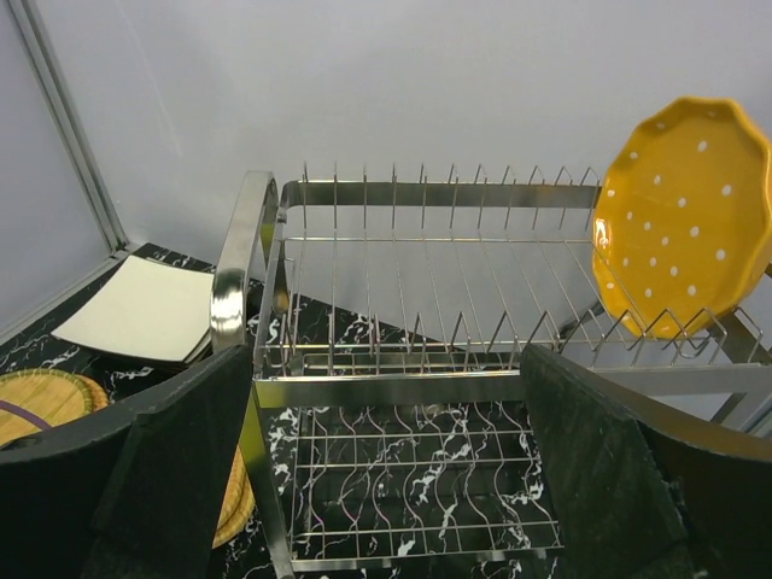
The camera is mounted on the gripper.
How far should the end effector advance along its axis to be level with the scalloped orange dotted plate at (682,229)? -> 8.0 inches.
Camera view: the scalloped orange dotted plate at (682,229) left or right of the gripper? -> Right.
